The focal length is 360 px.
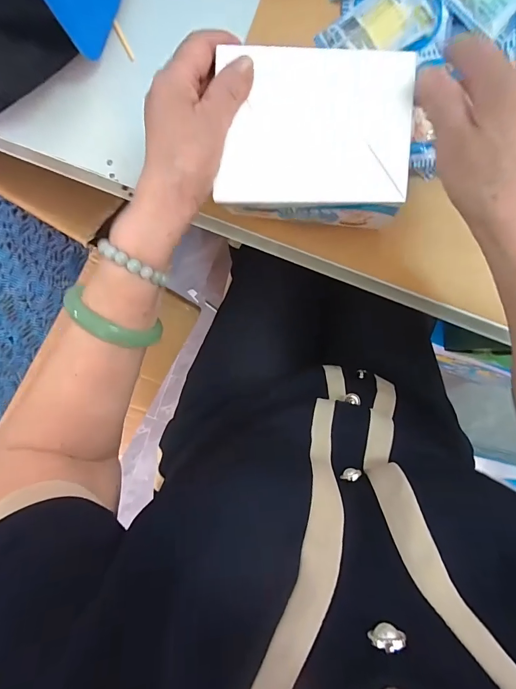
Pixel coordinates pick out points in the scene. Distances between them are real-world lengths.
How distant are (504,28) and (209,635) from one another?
1.679ft

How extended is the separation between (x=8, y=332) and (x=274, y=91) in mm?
605

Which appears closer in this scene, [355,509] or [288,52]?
[355,509]

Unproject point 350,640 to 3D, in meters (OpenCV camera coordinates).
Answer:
(0.044, 0.140, 0.172)

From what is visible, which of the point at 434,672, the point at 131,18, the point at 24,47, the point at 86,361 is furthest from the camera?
the point at 131,18

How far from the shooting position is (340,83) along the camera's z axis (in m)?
0.269

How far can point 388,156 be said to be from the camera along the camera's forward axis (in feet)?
0.852

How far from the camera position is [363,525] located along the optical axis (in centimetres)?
23.4

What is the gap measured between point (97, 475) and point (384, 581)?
22.0 cm

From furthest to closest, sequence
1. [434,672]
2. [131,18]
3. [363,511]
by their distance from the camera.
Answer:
[131,18]
[363,511]
[434,672]

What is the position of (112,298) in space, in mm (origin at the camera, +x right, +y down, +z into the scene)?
(-104, -33, 259)

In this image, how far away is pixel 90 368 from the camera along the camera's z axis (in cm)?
27.4

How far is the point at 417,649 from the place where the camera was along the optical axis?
16.7 cm

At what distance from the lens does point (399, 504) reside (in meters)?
0.240

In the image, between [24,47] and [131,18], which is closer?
[24,47]

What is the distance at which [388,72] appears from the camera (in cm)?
26.0

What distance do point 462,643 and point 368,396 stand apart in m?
0.249

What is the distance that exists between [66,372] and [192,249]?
2.580 feet

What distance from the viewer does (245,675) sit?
158 millimetres

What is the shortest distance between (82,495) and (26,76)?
366 mm

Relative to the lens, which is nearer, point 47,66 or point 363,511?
point 363,511

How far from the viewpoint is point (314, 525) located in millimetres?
227

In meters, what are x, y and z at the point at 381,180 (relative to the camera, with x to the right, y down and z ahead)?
(0.089, -0.118, 0.262)
